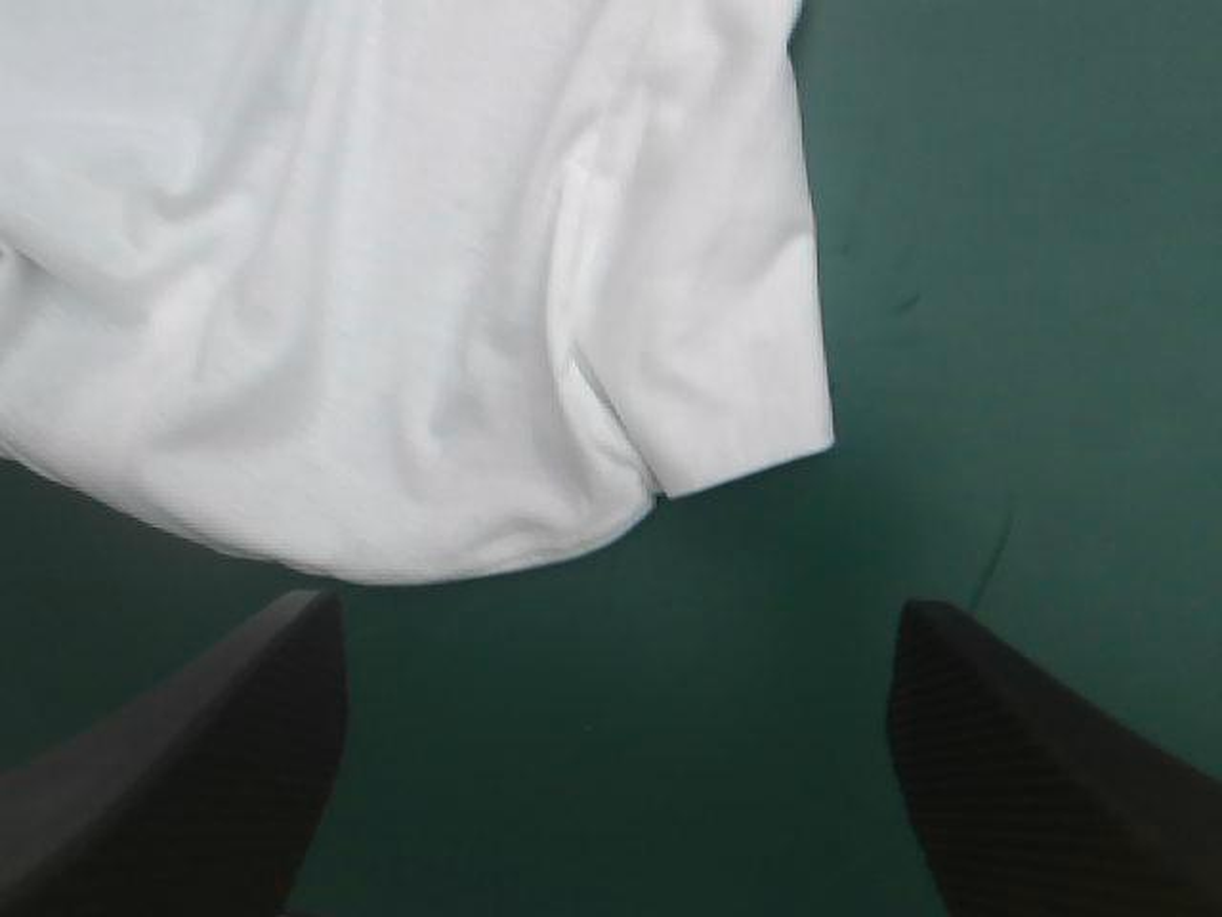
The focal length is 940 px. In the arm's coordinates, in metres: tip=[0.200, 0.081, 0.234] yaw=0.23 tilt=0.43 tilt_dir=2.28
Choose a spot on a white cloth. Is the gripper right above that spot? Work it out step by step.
White cloth: at (388, 291)
Going straight down, the gripper lands at: (719, 535)
Offset right in the image ≈ -0.098 m
Offset up in the image ≈ 0.069 m
Image right, in the arm's axes = (cos(yaw), sin(yaw)) = (cos(0.23), sin(0.23)) = (0.974, 0.228)
Image up, in the arm's axes = (-sin(yaw), cos(yaw)) = (-0.228, 0.974)
Move = offset right · image right + offset up · image up = -0.098 · (0.974, 0.228) + 0.069 · (-0.228, 0.974) = (-0.111, 0.045) m
New position = tip + move = (0.200, 0.081) + (-0.111, 0.045) = (0.089, 0.126) m
Distance to move = √((-0.111)² + 0.045²) = 0.120 m
Lined up (within 0.02 m)? 0.120 ≥ 0.02, so no
